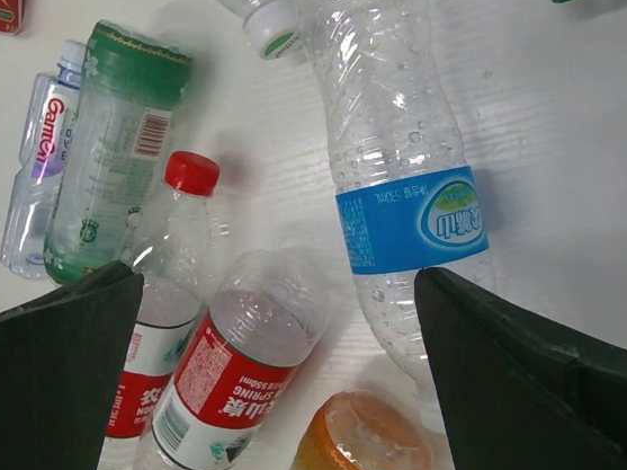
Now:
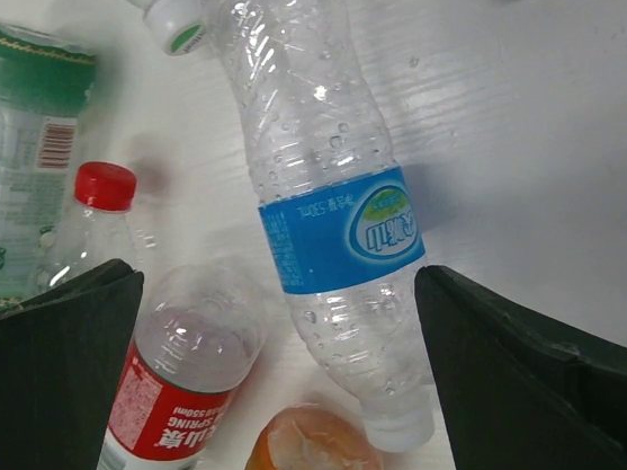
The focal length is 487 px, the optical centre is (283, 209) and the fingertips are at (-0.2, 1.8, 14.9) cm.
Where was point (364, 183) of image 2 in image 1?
[437, 175]
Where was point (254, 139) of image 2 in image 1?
[338, 132]
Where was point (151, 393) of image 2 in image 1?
[221, 361]
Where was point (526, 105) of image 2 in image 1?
[594, 117]
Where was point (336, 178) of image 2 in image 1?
[410, 172]
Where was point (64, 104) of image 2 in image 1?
[164, 98]
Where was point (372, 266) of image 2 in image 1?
[439, 252]
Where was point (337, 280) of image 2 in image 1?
[406, 261]
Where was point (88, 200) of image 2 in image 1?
[177, 183]
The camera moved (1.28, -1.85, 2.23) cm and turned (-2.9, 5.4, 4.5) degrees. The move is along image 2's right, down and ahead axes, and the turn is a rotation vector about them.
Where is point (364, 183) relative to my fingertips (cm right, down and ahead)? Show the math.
Match in image 1: (437, 175)
Lens distortion: small
Corrected for the turn = (437, 175) rotated by (2.9, -5.4, -4.5) degrees = (385, 141)
Shift in y = 141 - 183 = -42 px
Pixels from centre = 141 - 209 = -68 px
Depth = (focal length * move down - pixels from centre * move ahead) / shift = (487 * (-1.85) - (-68) * 2.23) / (-42) = (-900.95 - (-151.64)) / (-42) = -749.31 / (-42) = 17.8 cm
Right of the camera = (x - centre x) * depth / focal length = (364 - 283) * 17.8 / 487 = 3.0 cm
Down from the camera = (y - centre y) * depth / focal length = (183 - 209) * 17.8 / 487 = -1.0 cm
Offset = (right, down, depth) - fingertips = (3.0, -1.0, 17.8) - (-0.2, 1.8, 14.9) = (3.2, -2.8, 2.9) cm
If I closed now, would that point be between the fingertips? no
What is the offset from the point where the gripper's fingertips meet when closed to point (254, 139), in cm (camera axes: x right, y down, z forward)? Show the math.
Match in image 1: (338, 132)
Lens distortion: small
Corrected for the turn = (338, 132) rotated by (2.9, -5.4, -4.5) degrees = (285, 105)
Shift in y = 105 - 139 = -34 px
Pixels from centre = 105 - 209 = -104 px
Depth = (focal length * move down - pixels from centre * move ahead) / shift = (487 * (-1.85) - (-104) * 2.23) / (-34) = (-900.95 - (-231.92)) / (-34) = -669.03 / (-34) = 19.7 cm
Right of the camera = (x - centre x) * depth / focal length = (254 - 283) * 19.7 / 487 = -1.2 cm
Down from the camera = (y - centre y) * depth / focal length = (139 - 209) * 19.7 / 487 = -2.8 cm
Offset = (right, down, depth) - fingertips = (-1.2, -2.8, 19.7) - (-0.2, 1.8, 14.9) = (-1.0, -4.6, 4.8) cm
If I closed now, would that point be between the fingertips? no
